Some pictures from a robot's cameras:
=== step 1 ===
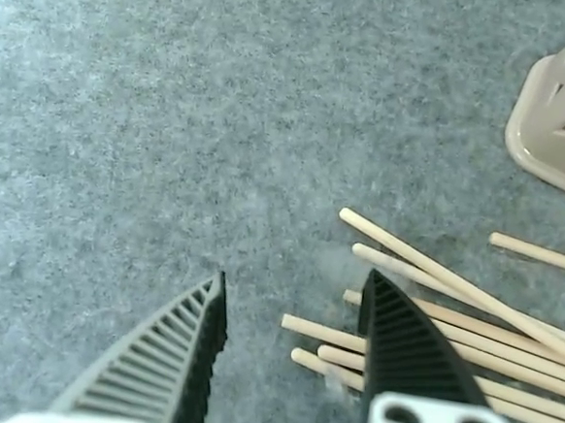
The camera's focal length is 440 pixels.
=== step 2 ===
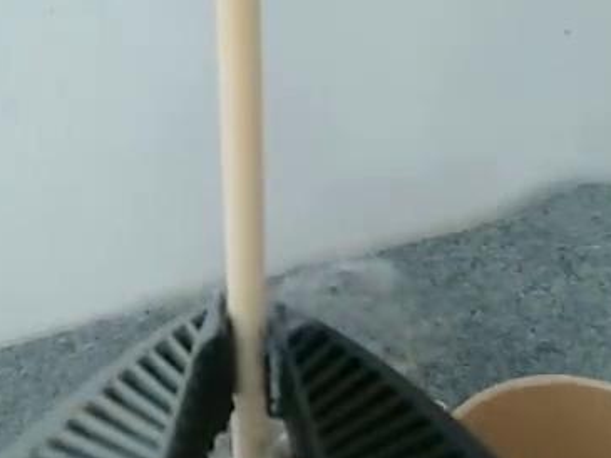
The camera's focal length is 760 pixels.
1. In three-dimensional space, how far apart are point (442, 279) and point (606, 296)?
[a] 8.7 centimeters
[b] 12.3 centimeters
a
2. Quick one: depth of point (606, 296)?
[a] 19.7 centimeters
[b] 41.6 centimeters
b
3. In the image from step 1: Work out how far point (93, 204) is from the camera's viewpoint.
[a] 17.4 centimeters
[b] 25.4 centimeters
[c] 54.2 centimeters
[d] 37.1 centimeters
a
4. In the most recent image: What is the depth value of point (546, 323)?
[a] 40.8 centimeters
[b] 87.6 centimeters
a
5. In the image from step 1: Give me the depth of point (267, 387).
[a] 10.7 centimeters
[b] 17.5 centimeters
b
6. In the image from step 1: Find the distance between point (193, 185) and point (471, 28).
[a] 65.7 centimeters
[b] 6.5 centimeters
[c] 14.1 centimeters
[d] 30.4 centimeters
c
